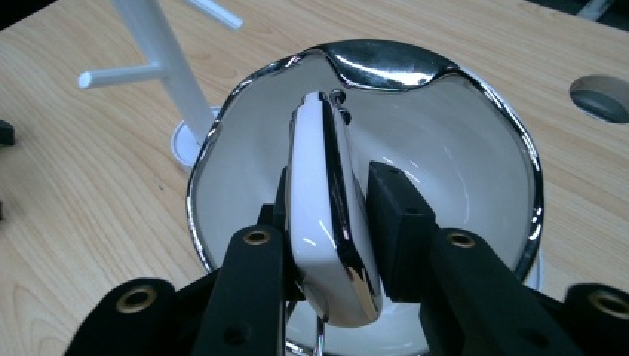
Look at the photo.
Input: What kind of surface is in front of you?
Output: A light wooden table
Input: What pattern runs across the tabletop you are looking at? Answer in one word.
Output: Woodgrain
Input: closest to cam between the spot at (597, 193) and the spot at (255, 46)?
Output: The spot at (597, 193), it seems.
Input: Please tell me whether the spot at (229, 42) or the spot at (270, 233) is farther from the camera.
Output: The spot at (229, 42) is the farther one.
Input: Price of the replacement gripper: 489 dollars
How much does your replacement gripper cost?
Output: 489 dollars
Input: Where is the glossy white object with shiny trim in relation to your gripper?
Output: It is held between the two black fingers of your gripper.
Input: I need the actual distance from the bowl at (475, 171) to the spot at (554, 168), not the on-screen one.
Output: Best guess: 123 millimeters.
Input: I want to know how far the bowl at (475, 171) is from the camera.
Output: Close to 134 millimeters.
